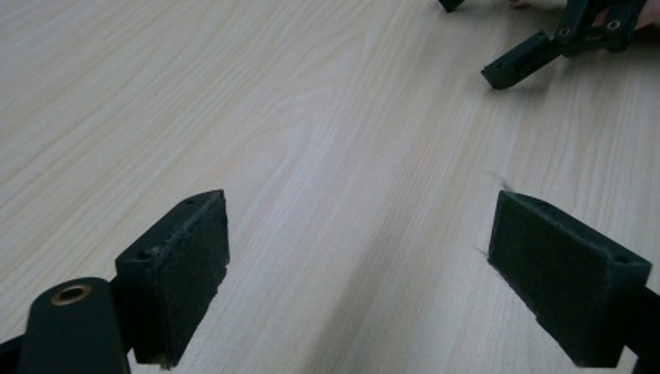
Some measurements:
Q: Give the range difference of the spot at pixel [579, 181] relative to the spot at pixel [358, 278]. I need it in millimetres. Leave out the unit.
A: 26
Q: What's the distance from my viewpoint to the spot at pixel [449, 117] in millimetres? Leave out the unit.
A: 223
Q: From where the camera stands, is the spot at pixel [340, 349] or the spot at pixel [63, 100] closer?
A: spot at pixel [340, 349]
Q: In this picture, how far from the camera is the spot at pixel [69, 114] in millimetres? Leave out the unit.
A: 230
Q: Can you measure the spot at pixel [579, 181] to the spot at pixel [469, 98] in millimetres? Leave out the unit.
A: 84
